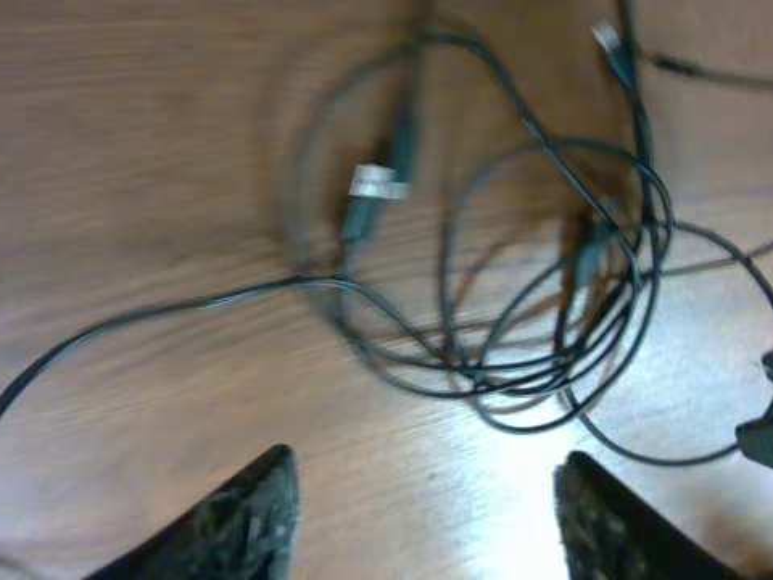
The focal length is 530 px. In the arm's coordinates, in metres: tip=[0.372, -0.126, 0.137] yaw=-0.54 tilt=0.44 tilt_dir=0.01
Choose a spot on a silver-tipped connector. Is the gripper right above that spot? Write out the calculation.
Silver-tipped connector: at (607, 39)
Going straight down, the gripper lands at: (311, 296)
Offset right in the picture ≈ 0.142 m
Offset up in the picture ≈ 0.115 m
Picture right, in the arm's axes = (cos(yaw), sin(yaw)) = (cos(-0.54), sin(-0.54)) = (0.858, -0.514)
Picture up, in the arm's axes = (-sin(yaw), cos(yaw)) = (0.514, 0.858)
Move = offset right × picture right + offset up × picture up = 0.142 × (0.858, -0.514) + 0.115 × (0.514, 0.858) = (0.181, 0.026) m
Goal = tip + move = (0.372, -0.126) + (0.181, 0.026) = (0.553, -0.100) m
Distance to move = √(0.181² + 0.026²) = 0.183 m
Lined up (within 0.02 m)? 0.183 ≥ 0.02, so no
